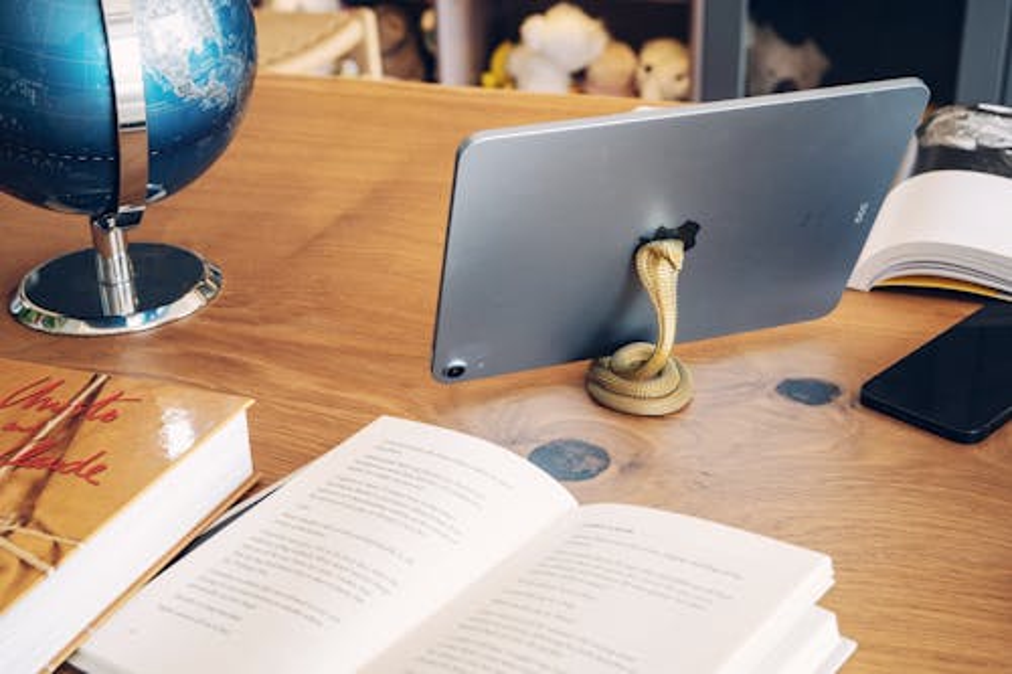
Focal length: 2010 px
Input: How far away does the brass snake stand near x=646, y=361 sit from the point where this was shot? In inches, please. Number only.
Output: 39.6
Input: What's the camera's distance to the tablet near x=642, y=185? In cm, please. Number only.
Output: 96.1
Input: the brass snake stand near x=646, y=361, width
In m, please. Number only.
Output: 0.040
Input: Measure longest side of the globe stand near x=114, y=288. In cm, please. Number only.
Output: 11.7
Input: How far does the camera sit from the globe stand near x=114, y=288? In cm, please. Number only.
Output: 111.0
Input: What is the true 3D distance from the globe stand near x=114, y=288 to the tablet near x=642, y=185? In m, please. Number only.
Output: 0.322
